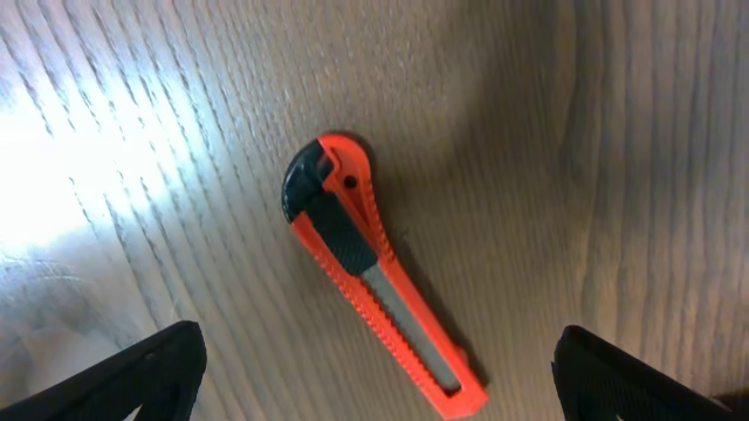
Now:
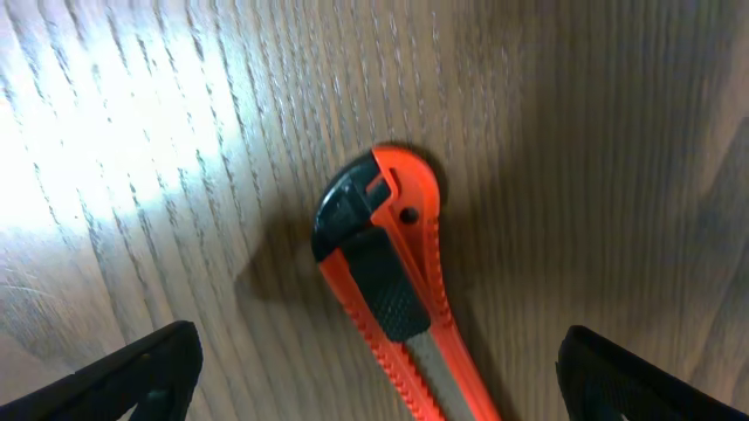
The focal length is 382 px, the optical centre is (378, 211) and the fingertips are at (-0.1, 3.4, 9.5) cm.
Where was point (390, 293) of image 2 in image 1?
[344, 238]
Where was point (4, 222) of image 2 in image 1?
[47, 227]
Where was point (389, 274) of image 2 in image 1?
[341, 224]
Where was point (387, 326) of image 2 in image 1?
[346, 265]
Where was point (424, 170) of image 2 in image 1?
[356, 147]
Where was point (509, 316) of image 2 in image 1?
[439, 252]
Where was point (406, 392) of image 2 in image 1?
[370, 318]
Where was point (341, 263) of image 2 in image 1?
[306, 221]
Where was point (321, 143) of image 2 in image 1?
[280, 137]
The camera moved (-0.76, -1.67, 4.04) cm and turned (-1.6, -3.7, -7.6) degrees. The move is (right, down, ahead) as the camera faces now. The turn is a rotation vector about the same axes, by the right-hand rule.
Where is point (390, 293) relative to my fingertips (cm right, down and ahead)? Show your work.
Same point in image 1: (344, 238)
Lens distortion: small
With the camera's turn undone = (344, 238) rotated by (1.6, 3.7, 7.6) degrees = (366, 224)
Shift in y = 224 - 293 = -69 px
Pixels from centre = 224 - 211 = 13 px
Depth = (focal length × move down - pixels from centre × move ahead) / shift = (382 × (-1.67) - 13 × 4.04) / (-69) = (-637.94 - 52.52) / (-69) = -690.46 / (-69) = 10.0 cm
Right of the camera = (x - centre x) × depth / focal length = (390 - 378) × 10.0 / 382 = 0.3 cm
Down from the camera = (y - centre y) × depth / focal length = (293 - 211) × 10.0 / 382 = 2.1 cm
Offset = (right, down, depth) - fingertips = (0.3, 2.1, 10.0) - (-0.1, 3.4, 9.5) = (0.4, -1.3, 0.5) cm
Would the fingertips close on that exact spot? maybe
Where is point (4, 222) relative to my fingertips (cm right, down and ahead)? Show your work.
Same point in image 1: (47, 227)
Lens distortion: small
With the camera's turn undone = (47, 227) rotated by (1.6, 3.7, 7.6) degrees = (89, 176)
Shift in x = 89 - 4 = 85 px
Pixels from centre = 89 - 378 = -289 px
Depth = (focal length × move right - pixels from centre × move ahead) / shift = (382 × (-0.76) - (-289) × 4.04) / 85 = (-290.32 - (-1167.56)) / 85 = 877.24 / 85 = 10.3 cm
Right of the camera = (x - centre x) × depth / focal length = (4 - 378) × 10.3 / 382 = -10.1 cm
Down from the camera = (y - centre y) × depth / focal length = (222 - 211) × 10.3 / 382 = 0.3 cm
Offset = (right, down, depth) - fingertips = (-10.1, 0.3, 10.3) - (-0.1, 3.4, 9.5) = (-10.0, -3.1, 0.8) cm
Would the fingertips close on that exact spot? no
